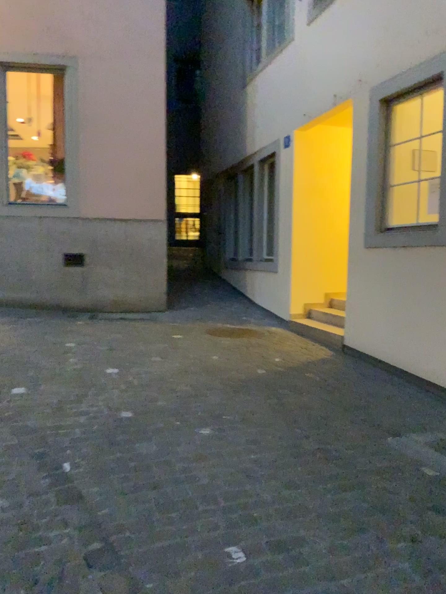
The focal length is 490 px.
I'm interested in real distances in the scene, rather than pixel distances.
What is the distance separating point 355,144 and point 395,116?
0.43 m

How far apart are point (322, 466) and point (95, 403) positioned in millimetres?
1621

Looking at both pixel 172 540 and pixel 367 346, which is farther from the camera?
pixel 367 346

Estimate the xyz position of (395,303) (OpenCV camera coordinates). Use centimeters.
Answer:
(158, 12, 452)

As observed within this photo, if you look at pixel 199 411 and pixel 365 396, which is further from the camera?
pixel 365 396

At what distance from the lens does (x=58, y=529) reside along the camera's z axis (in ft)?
6.86

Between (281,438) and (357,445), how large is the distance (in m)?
0.47

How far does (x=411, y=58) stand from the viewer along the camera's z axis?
13.7ft

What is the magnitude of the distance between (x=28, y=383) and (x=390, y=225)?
137 inches

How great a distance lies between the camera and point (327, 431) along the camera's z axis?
3.22 m

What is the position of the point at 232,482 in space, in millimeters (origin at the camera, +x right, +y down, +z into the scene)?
(53, 991, 2547)

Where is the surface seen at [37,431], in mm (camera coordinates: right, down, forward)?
(-1113, 851, 2977)

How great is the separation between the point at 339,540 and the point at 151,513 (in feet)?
2.74

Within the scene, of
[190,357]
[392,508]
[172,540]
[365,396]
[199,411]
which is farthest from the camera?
[190,357]

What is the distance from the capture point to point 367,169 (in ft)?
15.5

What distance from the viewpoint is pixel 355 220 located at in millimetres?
4898

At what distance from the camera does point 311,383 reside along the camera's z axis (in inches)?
164

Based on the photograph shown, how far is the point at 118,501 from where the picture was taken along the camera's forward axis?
232 centimetres

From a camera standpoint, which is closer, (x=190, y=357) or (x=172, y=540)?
(x=172, y=540)

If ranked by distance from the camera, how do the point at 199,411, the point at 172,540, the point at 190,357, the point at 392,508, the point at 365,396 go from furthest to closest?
the point at 190,357, the point at 365,396, the point at 199,411, the point at 392,508, the point at 172,540

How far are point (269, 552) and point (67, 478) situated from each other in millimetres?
1098

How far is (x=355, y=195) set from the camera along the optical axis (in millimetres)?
4840

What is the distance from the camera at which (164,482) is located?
98.8 inches
